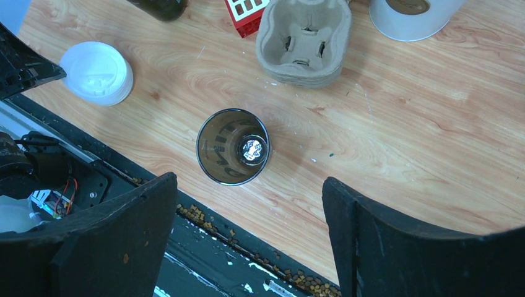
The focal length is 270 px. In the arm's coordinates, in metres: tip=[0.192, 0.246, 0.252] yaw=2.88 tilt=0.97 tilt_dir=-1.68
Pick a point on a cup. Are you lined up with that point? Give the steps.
Cup: pixel (234, 148)
Where the gripper would land, going straight down: (295, 172)
Gap right in the picture ≈ -0.086 m
Gap up in the picture ≈ 0.036 m
Picture right, in the arm's axes = (cos(yaw), sin(yaw)) = (cos(2.88), sin(2.88)) = (-0.966, 0.259)
Picture up, in the arm's axes = (-sin(yaw), cos(yaw)) = (-0.259, -0.966)
Move = gap right × picture right + gap up × picture up = -0.086 × (-0.966, 0.259) + 0.036 × (-0.259, -0.966) = (0.074, -0.057) m
New position = tip + move = (0.192, 0.246) + (0.074, -0.057) = (0.266, 0.189) m
Distance to move = √(0.074² + (-0.057)²) = 0.093 m
Lined up (within 0.02 m)? 0.093 ≥ 0.02, so no
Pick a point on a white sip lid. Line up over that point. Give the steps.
White sip lid: pixel (99, 78)
Where the gripper would land, going straight down: (295, 172)
Gap right in the picture ≈ -0.301 m
Gap up in the picture ≈ 0.149 m
Picture right, in the arm's axes = (cos(yaw), sin(yaw)) = (cos(2.88), sin(2.88)) = (-0.966, 0.259)
Picture up, in the arm's axes = (-sin(yaw), cos(yaw)) = (-0.259, -0.966)
Move = gap right × picture right + gap up × picture up = -0.301 × (-0.966, 0.259) + 0.149 × (-0.259, -0.966) = (0.252, -0.222) m
New position = tip + move = (0.192, 0.246) + (0.252, -0.222) = (0.444, 0.024) m
Distance to move = √(0.252² + (-0.222)²) = 0.336 m
Lined up before the move (within 0.02 m)? 0.336 ≥ 0.02, so no
